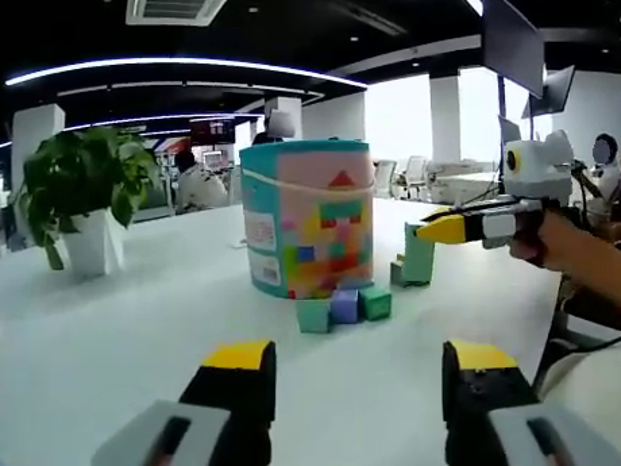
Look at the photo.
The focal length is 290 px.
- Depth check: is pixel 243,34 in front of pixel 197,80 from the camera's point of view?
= yes
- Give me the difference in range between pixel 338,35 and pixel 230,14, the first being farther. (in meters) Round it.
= 1.0
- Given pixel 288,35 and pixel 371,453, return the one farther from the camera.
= pixel 288,35
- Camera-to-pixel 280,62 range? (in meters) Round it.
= 4.5
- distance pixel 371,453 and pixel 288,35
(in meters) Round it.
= 4.5
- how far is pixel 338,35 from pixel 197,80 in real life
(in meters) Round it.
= 2.8
